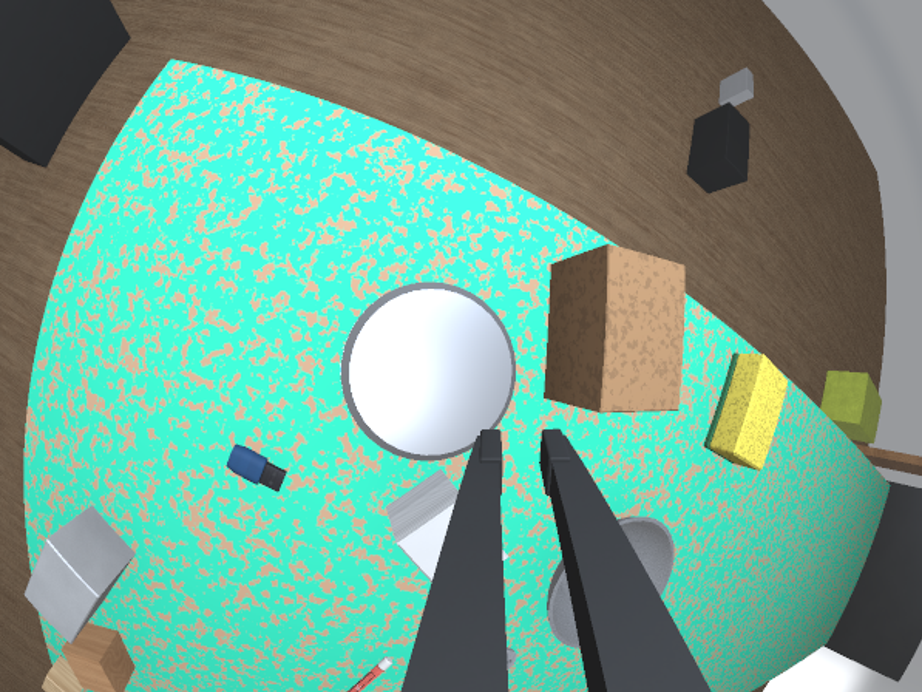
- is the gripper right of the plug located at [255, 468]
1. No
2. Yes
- 2
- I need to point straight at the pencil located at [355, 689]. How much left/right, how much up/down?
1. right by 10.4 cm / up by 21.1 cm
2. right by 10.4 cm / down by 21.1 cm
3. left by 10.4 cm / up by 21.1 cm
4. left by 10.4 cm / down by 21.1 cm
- 4
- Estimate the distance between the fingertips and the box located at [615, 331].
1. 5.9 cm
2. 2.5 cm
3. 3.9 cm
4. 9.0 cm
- 4
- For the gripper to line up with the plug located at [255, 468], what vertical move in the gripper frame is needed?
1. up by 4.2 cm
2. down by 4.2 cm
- 2
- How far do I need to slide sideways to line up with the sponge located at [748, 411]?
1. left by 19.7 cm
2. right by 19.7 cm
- 2
